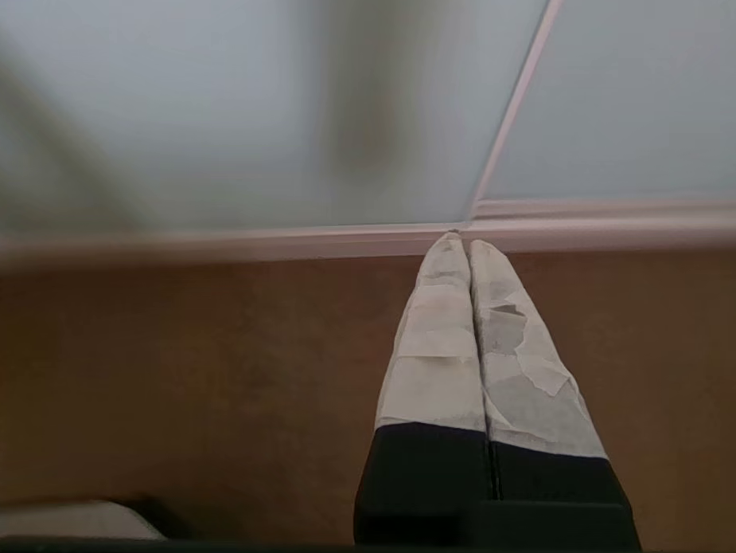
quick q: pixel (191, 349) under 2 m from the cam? Yes
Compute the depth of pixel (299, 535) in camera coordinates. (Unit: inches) 28.2 in
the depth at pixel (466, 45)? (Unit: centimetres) 49.1 cm
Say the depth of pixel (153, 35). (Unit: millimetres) 474 mm
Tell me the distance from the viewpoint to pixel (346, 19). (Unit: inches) 18.2 in
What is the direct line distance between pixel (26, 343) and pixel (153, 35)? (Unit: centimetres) 55.9 cm
